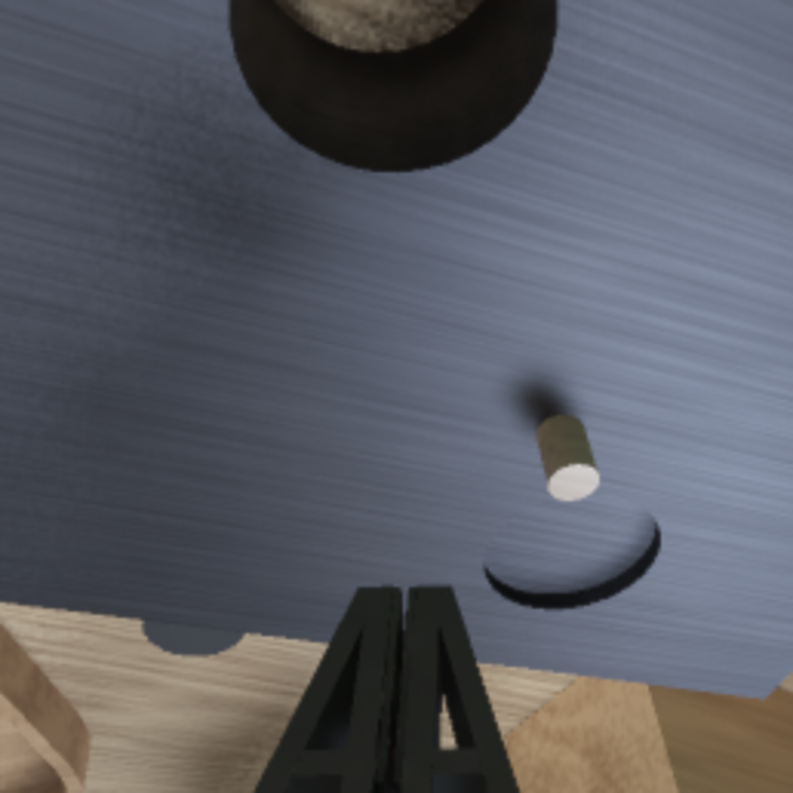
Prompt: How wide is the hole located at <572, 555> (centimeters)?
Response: 3.2 cm.

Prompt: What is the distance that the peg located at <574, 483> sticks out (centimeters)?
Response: 1.1 cm.

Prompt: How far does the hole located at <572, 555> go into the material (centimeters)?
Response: 0.4 cm.

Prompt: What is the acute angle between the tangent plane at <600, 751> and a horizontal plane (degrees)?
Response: 90 deg.

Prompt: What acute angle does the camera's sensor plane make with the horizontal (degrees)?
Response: 43 deg.

